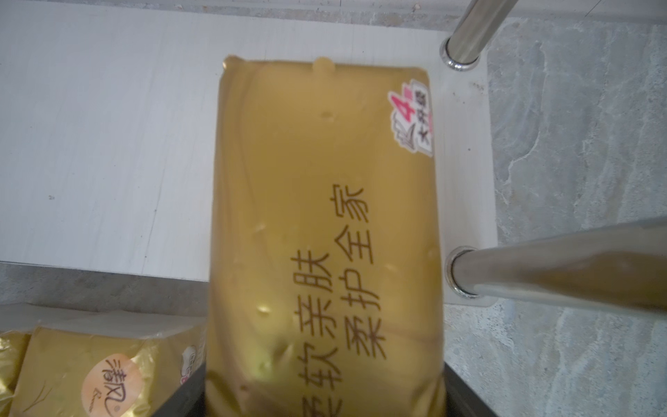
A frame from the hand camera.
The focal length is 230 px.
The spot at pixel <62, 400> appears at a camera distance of 0.132 meters.
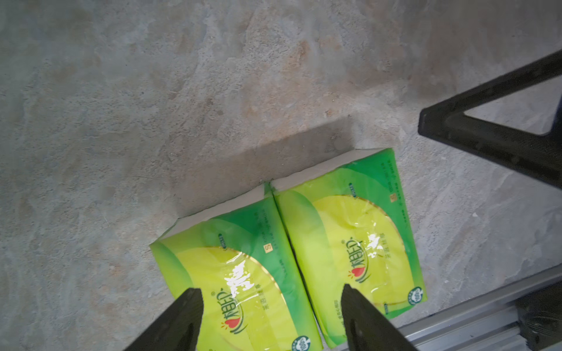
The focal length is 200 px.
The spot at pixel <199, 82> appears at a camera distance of 0.183 meters.
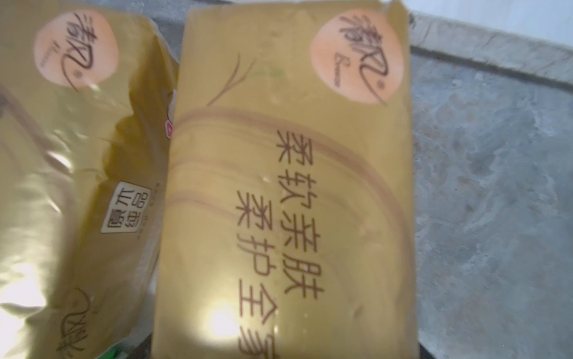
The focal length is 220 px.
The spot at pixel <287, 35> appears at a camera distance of 0.067 meters.
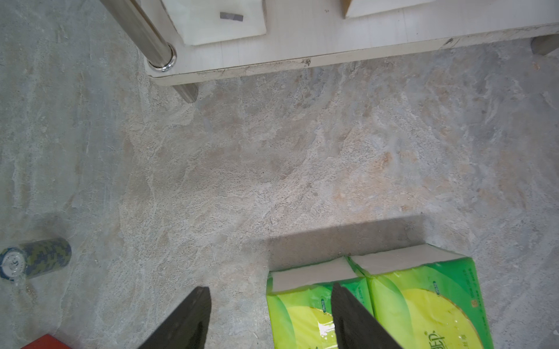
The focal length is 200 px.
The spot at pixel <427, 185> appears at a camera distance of 0.239 meters.
